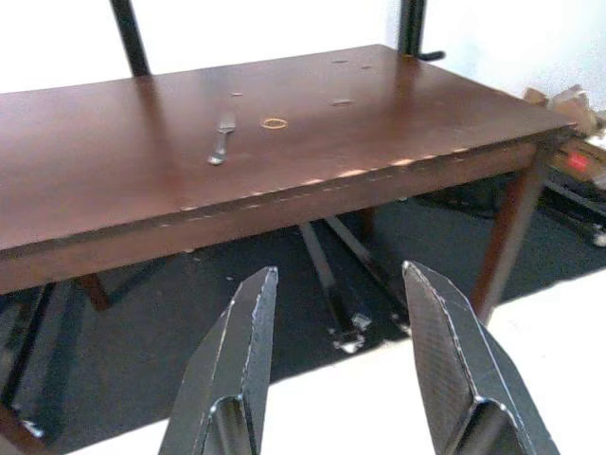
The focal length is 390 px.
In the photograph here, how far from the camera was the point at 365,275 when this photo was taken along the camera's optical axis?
1126mm

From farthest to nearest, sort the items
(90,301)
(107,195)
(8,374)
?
(90,301) > (8,374) > (107,195)

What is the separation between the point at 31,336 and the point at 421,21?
55.68 inches

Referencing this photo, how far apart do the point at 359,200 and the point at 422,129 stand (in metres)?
0.180

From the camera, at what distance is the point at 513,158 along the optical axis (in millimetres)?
606

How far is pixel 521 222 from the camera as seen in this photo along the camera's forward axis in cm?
70.1

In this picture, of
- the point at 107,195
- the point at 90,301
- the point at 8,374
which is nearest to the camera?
the point at 107,195

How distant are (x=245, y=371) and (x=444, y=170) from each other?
550 mm

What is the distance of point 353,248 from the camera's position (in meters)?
1.141

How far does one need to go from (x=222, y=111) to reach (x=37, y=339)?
86.5cm

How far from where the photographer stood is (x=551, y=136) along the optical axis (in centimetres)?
60.8

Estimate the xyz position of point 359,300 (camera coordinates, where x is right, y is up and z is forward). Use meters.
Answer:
(0.152, -0.207, 1.103)

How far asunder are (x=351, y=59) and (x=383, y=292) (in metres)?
0.606

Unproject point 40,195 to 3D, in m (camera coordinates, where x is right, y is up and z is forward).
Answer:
(-0.351, 0.042, 0.505)

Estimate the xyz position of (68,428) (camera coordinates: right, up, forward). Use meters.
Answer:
(-0.544, -0.460, 0.878)

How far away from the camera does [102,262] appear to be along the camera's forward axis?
18.39 inches

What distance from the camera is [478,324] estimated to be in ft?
0.283

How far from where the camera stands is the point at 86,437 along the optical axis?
86.4cm

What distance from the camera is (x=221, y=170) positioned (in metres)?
0.536

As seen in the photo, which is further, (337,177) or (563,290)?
(563,290)

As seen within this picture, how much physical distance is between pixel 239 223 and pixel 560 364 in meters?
0.929

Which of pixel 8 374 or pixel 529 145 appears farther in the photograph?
pixel 8 374
